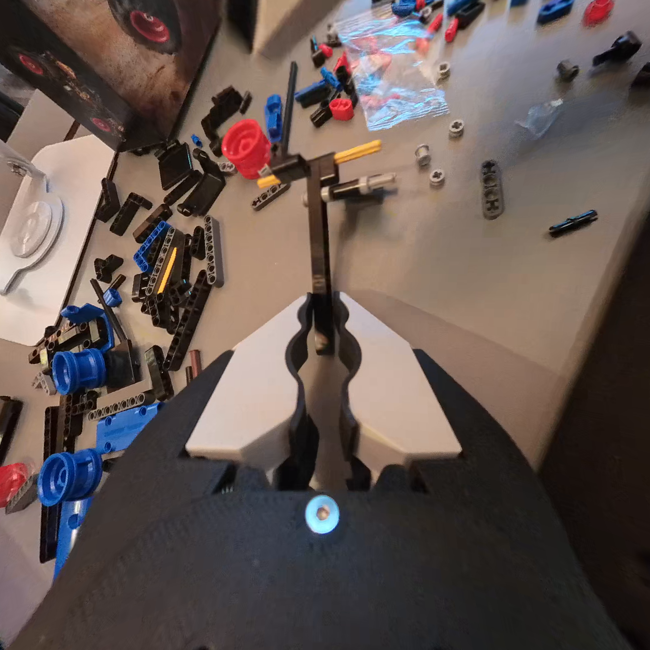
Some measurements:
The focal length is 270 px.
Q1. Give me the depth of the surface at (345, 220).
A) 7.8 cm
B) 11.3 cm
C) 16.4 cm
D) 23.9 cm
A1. C

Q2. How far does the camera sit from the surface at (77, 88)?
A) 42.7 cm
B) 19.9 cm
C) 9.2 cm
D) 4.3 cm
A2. B

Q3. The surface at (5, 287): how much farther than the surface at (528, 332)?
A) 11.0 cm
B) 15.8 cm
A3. B

